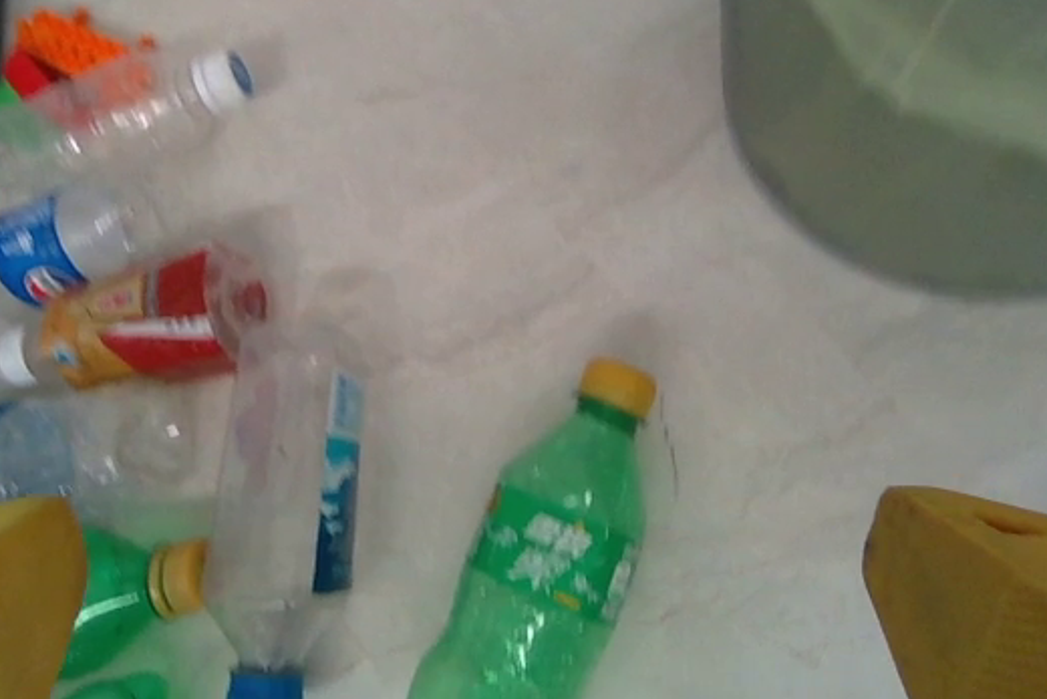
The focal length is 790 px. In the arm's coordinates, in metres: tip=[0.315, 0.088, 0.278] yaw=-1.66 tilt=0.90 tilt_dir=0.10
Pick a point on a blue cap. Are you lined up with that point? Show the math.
Blue cap: pixel (260, 687)
Spot straight below the gripper: (611, 571)
Error right in the picture: about -0.139 m
Error up in the picture: about -0.040 m
Picture right, in the arm's axes = (cos(yaw), sin(yaw)) = (cos(-1.66), sin(-1.66)) = (-0.089, -0.996)
Picture up, in the arm's axes = (-sin(yaw), cos(yaw)) = (0.996, -0.089)
Move = error right * picture right + error up * picture up = -0.139 * (-0.089, -0.996) + (-0.040) * (0.996, -0.089) = (-0.027, 0.142) m
Target = tip + move = (0.315, 0.088) + (-0.027, 0.142) = (0.288, 0.230) m
Length of the move = sqrt((-0.027)^2 + 0.142^2) = 0.145 m
Lined up (within 0.02 m)? 0.145 >= 0.02, so no
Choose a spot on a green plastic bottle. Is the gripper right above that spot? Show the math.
Green plastic bottle: pixel (546, 577)
Spot straight below the gripper: (611, 571)
Error right in the picture: about -0.021 m
Error up in the picture: about -0.001 m
Picture right, in the arm's axes = (cos(yaw), sin(yaw)) = (cos(-1.66), sin(-1.66)) = (-0.089, -0.996)
Picture up, in the arm's axes = (-sin(yaw), cos(yaw)) = (0.996, -0.089)
Move = error right * picture right + error up * picture up = -0.021 * (-0.089, -0.996) + (-0.001) * (0.996, -0.089) = (0.001, 0.021) m
Target = tip + move = (0.315, 0.088) + (0.001, 0.021) = (0.316, 0.109) m
Length of the move = sqrt(0.001^2 + 0.021^2) = 0.021 m
Lined up (within 0.02 m)? 0.021 >= 0.02, so no
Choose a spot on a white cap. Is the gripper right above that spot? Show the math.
White cap: pixel (220, 75)
Spot straight below the gripper: (611, 571)
Error right in the picture: about -0.184 m
Error up in the picture: about 0.246 m
Picture right, in the arm's axes = (cos(yaw), sin(yaw)) = (cos(-1.66), sin(-1.66)) = (-0.089, -0.996)
Picture up, in the arm's axes = (-sin(yaw), cos(yaw)) = (0.996, -0.089)
Move = error right * picture right + error up * picture up = -0.184 * (-0.089, -0.996) + 0.246 * (0.996, -0.089) = (0.261, 0.161) m
Target = tip + move = (0.315, 0.088) + (0.261, 0.161) = (0.576, 0.249) m
Length of the move = sqrt(0.261^2 + 0.161^2) = 0.307 m
Lined up (within 0.02 m)? 0.307 >= 0.02, so no
